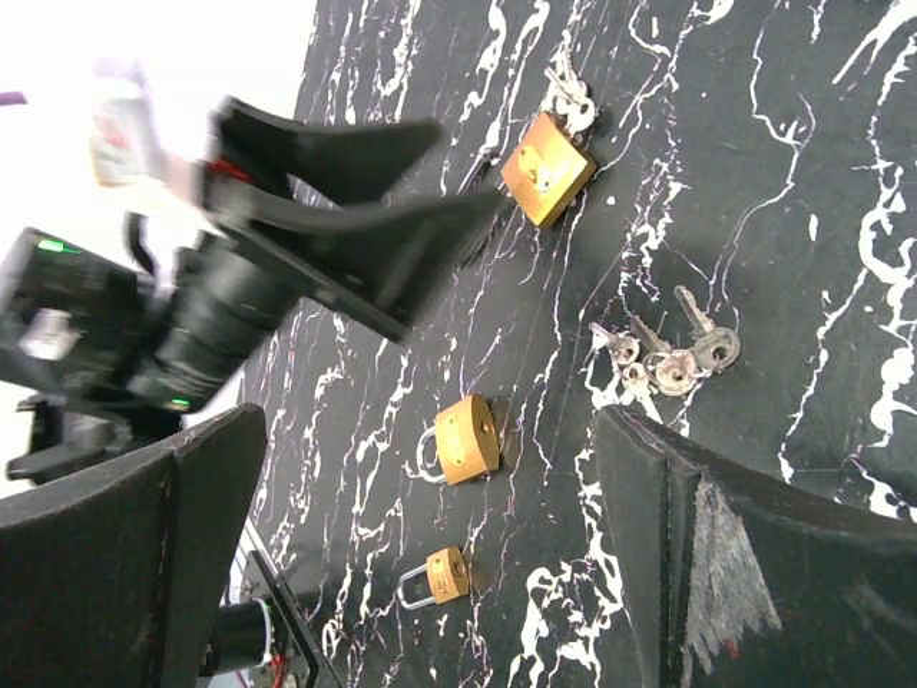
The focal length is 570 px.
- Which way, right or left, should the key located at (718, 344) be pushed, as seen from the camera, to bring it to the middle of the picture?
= left
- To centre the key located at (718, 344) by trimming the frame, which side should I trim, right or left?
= left
